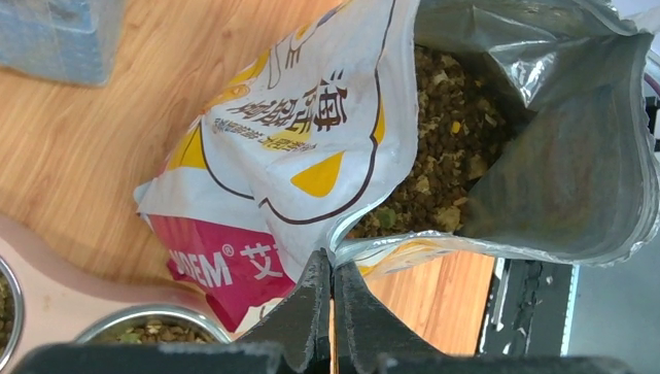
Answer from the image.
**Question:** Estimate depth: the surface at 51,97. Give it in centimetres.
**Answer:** About 37.0 centimetres.

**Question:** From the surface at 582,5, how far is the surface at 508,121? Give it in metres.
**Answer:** About 0.090 metres.

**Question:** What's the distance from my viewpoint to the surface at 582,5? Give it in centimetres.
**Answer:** About 20.6 centimetres.

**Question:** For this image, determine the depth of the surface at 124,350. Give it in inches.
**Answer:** About 1.3 inches.

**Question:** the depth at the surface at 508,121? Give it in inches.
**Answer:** About 11.3 inches.

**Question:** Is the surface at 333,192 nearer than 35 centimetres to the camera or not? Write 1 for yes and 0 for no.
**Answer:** 1

